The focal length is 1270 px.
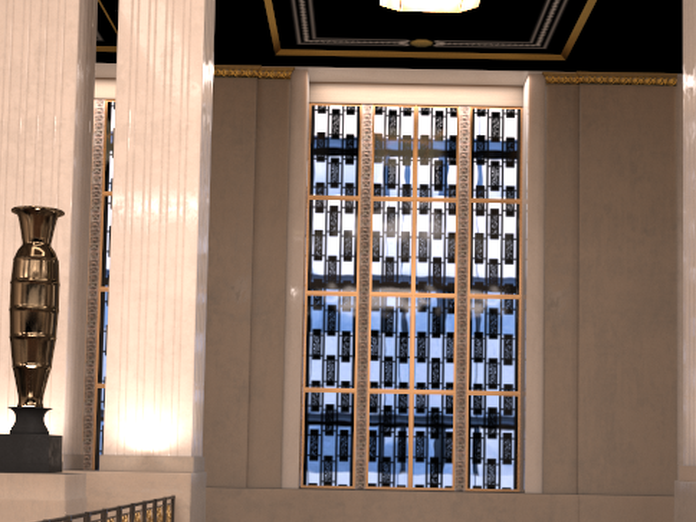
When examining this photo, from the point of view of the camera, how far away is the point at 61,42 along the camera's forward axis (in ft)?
34.3

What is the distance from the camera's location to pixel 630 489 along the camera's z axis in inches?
647

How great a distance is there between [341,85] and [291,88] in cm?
88

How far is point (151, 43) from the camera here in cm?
1046

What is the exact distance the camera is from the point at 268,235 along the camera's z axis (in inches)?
671

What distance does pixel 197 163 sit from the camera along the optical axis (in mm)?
10298

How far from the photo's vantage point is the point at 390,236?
1766 centimetres

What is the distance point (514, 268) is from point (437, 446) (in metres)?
2.69

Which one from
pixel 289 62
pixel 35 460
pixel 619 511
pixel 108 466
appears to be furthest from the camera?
pixel 289 62

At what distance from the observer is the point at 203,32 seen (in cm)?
1047

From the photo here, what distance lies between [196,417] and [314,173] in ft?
26.4

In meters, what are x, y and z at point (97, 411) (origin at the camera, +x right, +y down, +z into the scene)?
(-3.45, 2.08, 17.32)

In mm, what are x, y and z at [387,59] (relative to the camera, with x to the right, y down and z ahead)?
(530, -2669, 17161)

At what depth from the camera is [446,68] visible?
1724 cm

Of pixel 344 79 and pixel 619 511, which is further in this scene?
pixel 344 79

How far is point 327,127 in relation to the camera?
17918mm

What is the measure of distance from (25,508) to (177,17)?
14.0 feet

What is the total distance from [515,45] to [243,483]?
6740 millimetres

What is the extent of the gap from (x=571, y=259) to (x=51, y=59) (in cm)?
861

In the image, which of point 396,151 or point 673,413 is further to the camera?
point 396,151

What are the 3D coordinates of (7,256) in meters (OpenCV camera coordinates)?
(-2.72, -0.03, 10.19)

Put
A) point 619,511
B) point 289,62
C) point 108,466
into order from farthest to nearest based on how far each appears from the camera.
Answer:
point 289,62
point 619,511
point 108,466

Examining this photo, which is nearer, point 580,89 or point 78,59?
point 78,59
